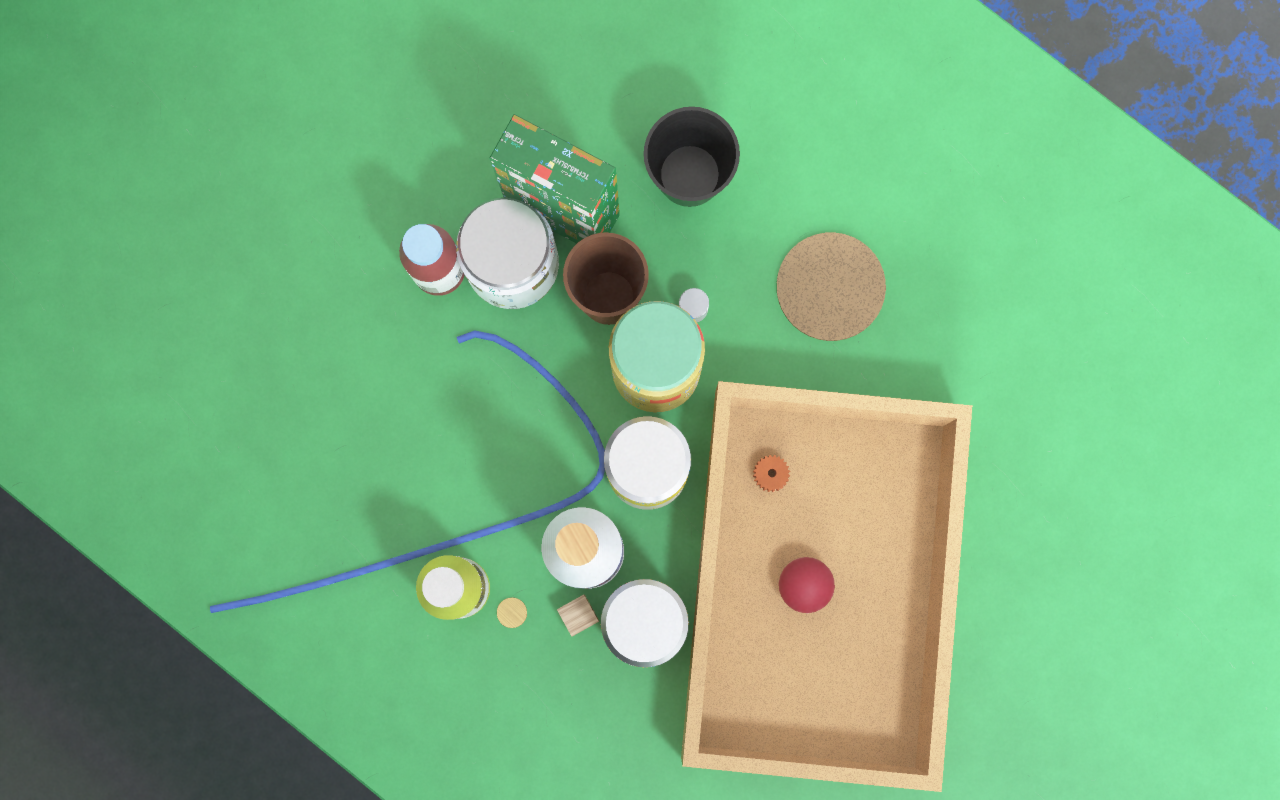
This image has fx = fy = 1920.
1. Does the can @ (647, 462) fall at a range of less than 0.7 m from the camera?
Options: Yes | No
No
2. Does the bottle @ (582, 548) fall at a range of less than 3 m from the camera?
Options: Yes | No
Yes
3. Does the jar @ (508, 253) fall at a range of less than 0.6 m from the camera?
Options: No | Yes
No
